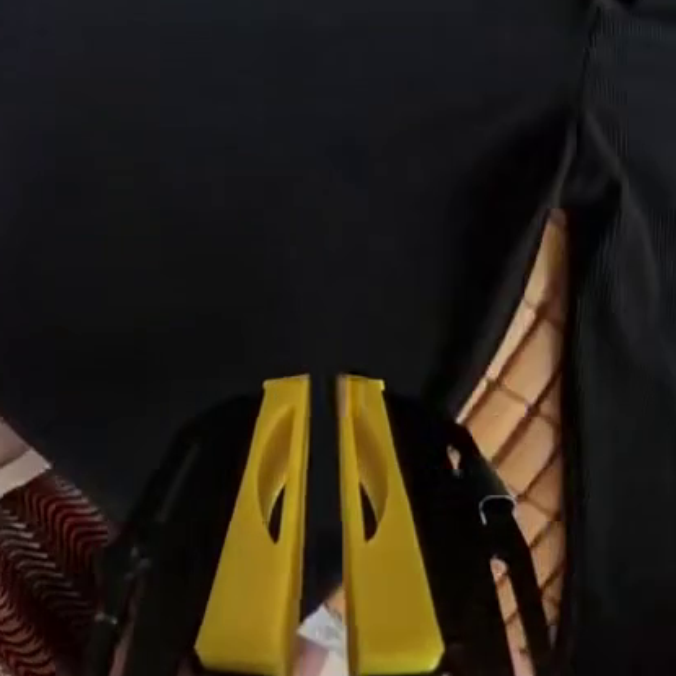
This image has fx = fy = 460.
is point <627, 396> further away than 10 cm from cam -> yes
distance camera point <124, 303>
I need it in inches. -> The camera is 11.3 in from point <124, 303>.
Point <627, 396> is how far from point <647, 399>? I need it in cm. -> Close to 1.4 cm.
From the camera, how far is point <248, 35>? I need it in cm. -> Approximately 24.8 cm.
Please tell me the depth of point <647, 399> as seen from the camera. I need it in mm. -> Depth: 233 mm.
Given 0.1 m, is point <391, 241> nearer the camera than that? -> no
